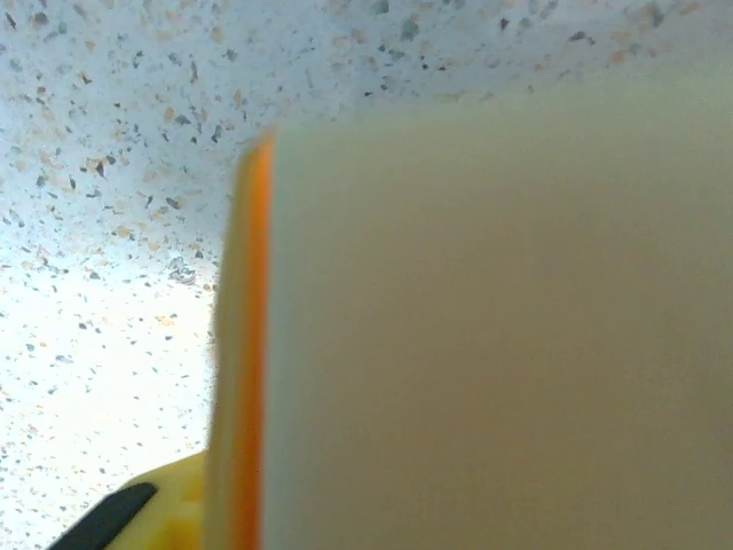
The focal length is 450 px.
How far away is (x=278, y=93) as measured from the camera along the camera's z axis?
98 millimetres

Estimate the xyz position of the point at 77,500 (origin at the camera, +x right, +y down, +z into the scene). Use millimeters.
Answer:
(-116, 91, 177)

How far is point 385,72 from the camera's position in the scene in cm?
9.4

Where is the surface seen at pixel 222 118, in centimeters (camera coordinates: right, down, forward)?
(-3.3, -3.5, 10.1)

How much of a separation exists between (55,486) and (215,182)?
0.15 metres

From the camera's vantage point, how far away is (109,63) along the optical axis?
0.317ft

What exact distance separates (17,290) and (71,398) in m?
0.04

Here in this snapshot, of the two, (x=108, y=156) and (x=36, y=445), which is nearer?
(x=108, y=156)

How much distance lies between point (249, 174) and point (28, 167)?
56mm

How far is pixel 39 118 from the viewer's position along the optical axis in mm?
103

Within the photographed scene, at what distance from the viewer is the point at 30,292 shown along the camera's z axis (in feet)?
0.42

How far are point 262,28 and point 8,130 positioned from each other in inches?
2.65

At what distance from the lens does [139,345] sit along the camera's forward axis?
5.34 inches

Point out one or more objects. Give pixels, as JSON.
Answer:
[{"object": "cream box panel", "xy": [493, 344]}]

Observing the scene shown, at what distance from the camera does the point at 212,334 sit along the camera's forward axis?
0.13 metres

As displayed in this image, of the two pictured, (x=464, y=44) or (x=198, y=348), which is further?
(x=198, y=348)

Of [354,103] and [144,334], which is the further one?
[144,334]

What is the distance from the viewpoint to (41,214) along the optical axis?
0.12 m
